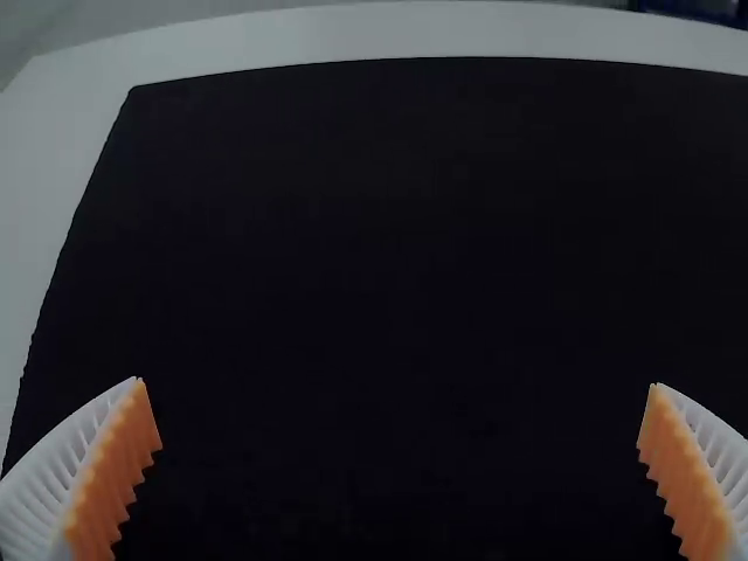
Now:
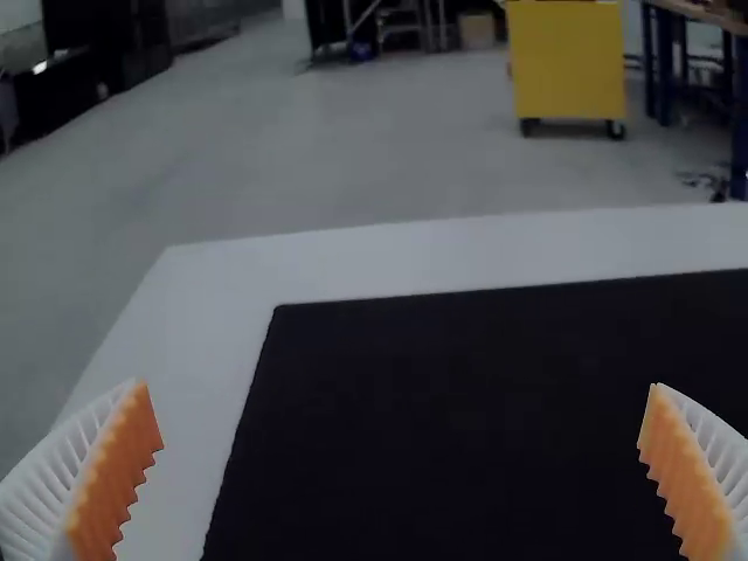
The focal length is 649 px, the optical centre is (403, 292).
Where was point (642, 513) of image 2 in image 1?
[566, 298]
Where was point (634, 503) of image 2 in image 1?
[554, 284]
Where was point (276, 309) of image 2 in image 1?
[130, 92]
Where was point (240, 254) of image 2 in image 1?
[101, 51]
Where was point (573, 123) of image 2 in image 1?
out of view
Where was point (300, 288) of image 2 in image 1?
[160, 71]
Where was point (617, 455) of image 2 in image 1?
[527, 228]
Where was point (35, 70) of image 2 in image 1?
out of view
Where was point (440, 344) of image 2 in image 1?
[309, 110]
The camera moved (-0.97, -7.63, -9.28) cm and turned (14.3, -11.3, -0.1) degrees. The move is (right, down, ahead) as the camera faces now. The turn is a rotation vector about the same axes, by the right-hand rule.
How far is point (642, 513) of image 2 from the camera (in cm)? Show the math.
Match in image 1: (566, 298)
Lens distortion: too large to triangulate
Estimated depth: about 45.7 cm
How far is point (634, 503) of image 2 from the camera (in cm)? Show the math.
Match in image 1: (554, 284)
Lens distortion: too large to triangulate
Estimated depth: about 46.9 cm
